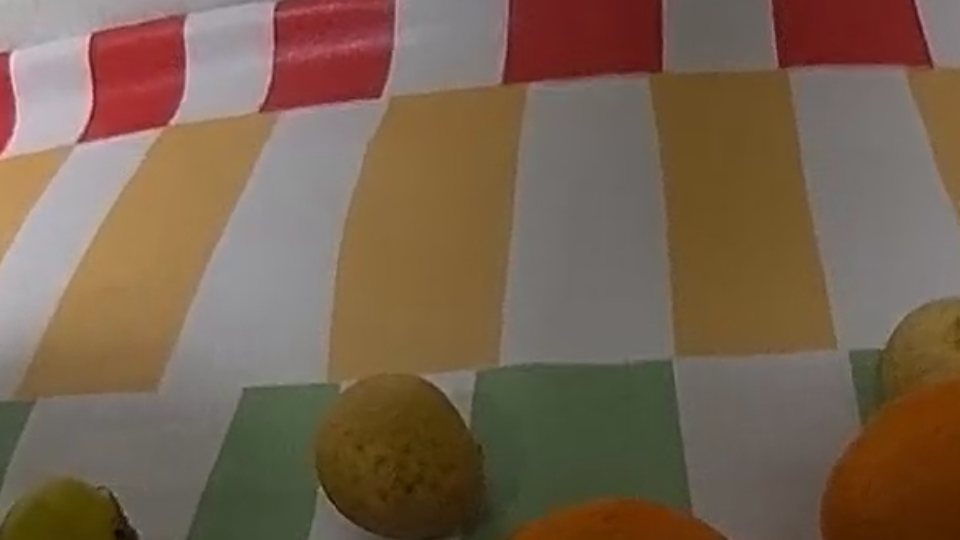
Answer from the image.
Before I pick it up, is the pale yellow fruit at pixel [401, 469] wider than 40 mm?
a) No b) Yes
a) No
